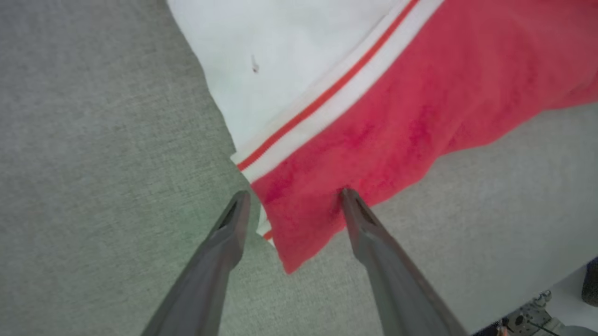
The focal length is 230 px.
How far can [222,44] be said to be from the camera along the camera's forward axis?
0.101 metres

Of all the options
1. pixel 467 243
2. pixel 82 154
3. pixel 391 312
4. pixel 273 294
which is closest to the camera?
pixel 391 312

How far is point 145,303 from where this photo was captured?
0.377 ft

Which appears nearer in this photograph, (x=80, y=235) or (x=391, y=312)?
(x=391, y=312)

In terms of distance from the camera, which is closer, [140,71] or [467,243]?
[140,71]

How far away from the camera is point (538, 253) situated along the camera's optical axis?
18.0 cm

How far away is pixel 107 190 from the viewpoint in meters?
0.106

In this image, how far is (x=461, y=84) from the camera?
11.8 cm

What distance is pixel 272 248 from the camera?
0.406ft

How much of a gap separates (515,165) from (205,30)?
203mm

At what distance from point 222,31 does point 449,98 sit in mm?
116

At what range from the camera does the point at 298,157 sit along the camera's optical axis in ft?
0.360

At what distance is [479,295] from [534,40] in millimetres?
179

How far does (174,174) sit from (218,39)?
0.215 feet

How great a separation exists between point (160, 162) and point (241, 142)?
40mm

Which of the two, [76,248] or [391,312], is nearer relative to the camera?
[391,312]

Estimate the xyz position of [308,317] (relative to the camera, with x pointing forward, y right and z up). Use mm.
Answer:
(137, 5, -87)

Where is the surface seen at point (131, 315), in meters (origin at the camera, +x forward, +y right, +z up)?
(0.114, -0.090, -0.075)

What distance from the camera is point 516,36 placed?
0.396ft

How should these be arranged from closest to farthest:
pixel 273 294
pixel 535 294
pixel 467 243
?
pixel 273 294 → pixel 467 243 → pixel 535 294

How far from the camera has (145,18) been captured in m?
0.102

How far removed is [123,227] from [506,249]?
251mm

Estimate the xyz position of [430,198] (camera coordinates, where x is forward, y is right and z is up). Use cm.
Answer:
(13.9, 8.0, -1.5)
